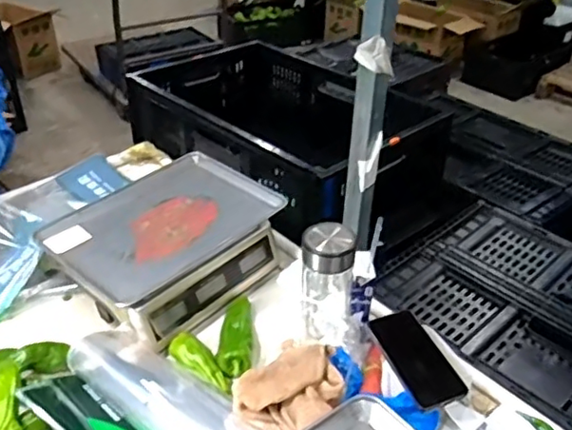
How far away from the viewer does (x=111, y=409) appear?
2.452 feet

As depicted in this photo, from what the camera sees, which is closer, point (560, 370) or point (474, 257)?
point (560, 370)

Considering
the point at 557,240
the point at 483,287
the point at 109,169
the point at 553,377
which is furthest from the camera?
the point at 109,169

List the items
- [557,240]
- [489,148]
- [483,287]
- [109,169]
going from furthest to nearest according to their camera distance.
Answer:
[489,148] → [109,169] → [557,240] → [483,287]

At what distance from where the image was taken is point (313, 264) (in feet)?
2.448

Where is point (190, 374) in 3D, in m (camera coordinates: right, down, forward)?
(-0.124, 0.207, 0.782)

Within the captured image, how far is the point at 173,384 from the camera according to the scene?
760mm

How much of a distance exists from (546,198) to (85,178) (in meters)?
0.943

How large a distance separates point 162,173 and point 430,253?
489mm

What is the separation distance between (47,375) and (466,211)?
31.31 inches

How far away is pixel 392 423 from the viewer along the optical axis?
64.1 centimetres

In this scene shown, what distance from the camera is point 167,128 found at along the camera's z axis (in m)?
1.273

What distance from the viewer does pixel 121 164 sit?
4.201ft

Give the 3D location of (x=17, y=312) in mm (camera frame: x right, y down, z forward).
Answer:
(-412, 150, 925)

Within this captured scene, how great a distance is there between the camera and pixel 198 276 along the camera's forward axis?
883 millimetres

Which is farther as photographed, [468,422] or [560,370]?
[560,370]

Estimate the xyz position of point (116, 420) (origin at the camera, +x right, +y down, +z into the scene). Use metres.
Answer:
(-0.207, 0.251, 0.734)

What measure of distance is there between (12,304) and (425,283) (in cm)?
65.2

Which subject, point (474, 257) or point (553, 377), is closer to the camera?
point (553, 377)

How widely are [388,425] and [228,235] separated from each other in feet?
1.300

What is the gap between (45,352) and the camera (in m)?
0.811

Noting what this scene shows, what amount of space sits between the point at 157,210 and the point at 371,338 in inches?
15.29

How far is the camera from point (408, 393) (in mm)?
739
